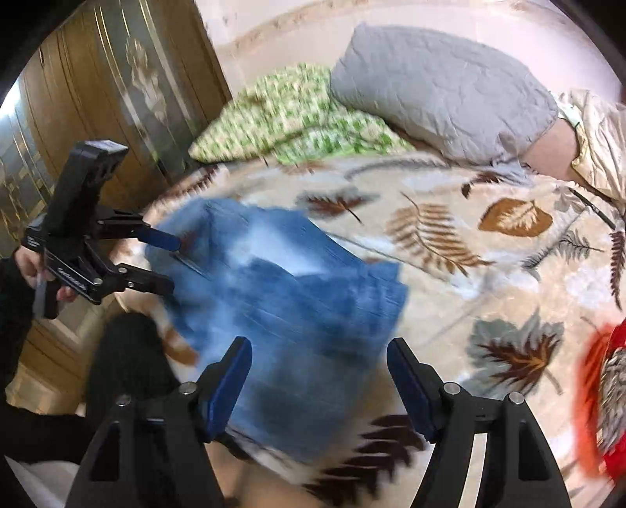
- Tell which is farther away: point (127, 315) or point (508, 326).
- Point (127, 315)
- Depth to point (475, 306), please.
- Approx. 7.9 inches
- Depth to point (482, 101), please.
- Approx. 11.6 inches
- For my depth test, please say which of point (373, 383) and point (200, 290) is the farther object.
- Point (200, 290)
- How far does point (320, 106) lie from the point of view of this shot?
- Approx. 19.9 inches
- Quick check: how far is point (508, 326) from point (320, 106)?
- Approx. 23.9 inches
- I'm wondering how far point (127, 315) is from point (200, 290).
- Approx. 6.5 inches
